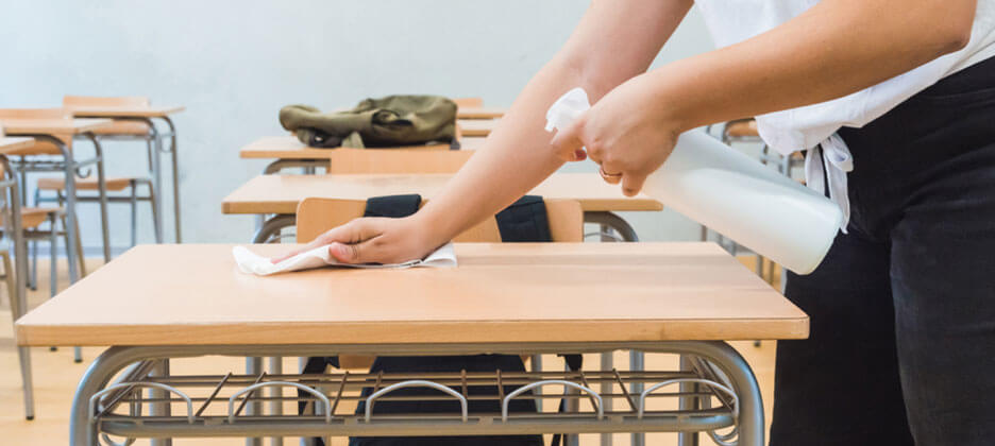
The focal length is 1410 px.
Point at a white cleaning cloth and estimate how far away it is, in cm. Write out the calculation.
Location: (325, 260)
Opposite edges: (236, 262), (455, 258)
Size in pixels = √((455 - 236)² + (262 - 258)²) = 219 px
Physical size ≈ 22.4 cm
Depth = focal length × physical size / size in pixels = 1410 × 22.4 / 219 = 144.2 cm
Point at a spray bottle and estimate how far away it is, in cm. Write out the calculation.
Location: (734, 194)
Opposite edges: (553, 105), (831, 243)
Size in pixels = √((831 - 553)² + (243 - 105)²) = 310 px
Physical size ≈ 27.7 cm
Depth = focal length × physical size / size in pixels = 1410 × 27.7 / 310 = 126.0 cm
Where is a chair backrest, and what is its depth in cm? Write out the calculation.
Location: (482, 232)
Opposite edges: (297, 217), (582, 223)
Size in pixels = √((582 - 297)² + (223 - 217)²) = 285 px
Physical size ≈ 39.2 cm
Depth = focal length × physical size / size in pixels = 1410 × 39.2 / 285 = 193.9 cm
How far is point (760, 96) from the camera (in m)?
1.17
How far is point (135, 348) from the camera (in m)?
1.28
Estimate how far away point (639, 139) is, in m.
1.21
